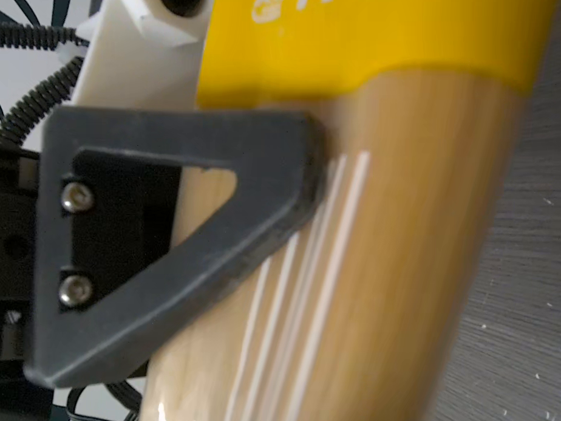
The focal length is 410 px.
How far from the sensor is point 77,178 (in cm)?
9.4

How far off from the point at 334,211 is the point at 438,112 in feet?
0.058

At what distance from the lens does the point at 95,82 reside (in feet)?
0.380

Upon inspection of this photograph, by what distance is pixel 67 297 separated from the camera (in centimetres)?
8.9

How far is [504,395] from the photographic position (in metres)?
0.215

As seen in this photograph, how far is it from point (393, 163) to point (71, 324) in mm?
76

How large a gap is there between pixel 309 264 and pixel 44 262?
0.069 metres

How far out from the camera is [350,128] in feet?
0.198

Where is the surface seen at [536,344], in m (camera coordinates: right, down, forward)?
(0.127, 0.063, 0.207)

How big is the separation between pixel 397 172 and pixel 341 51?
22 millimetres

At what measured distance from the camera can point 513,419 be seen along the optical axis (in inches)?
8.19

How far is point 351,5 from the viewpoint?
6.6 centimetres

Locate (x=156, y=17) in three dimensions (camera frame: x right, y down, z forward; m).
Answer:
(-0.034, -0.048, 0.113)

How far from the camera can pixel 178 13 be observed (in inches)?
4.71

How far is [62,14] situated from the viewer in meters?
0.576

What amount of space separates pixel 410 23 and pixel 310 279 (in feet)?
0.113

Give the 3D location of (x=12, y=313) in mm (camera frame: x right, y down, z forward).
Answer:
(-77, 28, 111)
